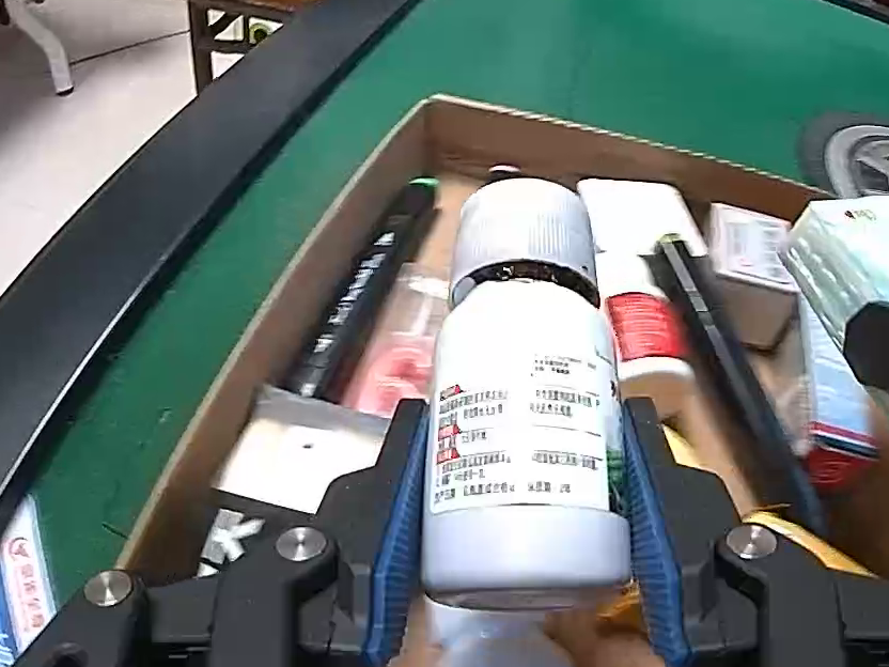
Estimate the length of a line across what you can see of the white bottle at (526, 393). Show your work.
Real size ≈ 3.0 cm
Edge pixels: (433, 393), (617, 393)
Size in pixels = 617 - 433 = 184 px
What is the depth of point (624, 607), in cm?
15.6
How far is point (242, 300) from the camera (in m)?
0.231
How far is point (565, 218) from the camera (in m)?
0.128
